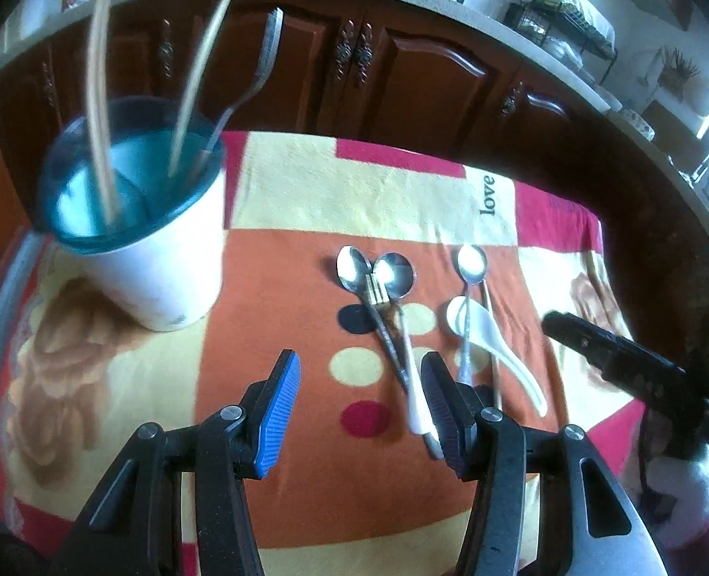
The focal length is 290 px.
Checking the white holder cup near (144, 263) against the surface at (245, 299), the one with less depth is the white holder cup near (144, 263).
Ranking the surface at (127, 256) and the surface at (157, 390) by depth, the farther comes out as the surface at (157, 390).
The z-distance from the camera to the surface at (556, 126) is 63.1 centimetres.
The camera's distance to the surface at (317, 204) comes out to 28.3 centimetres.
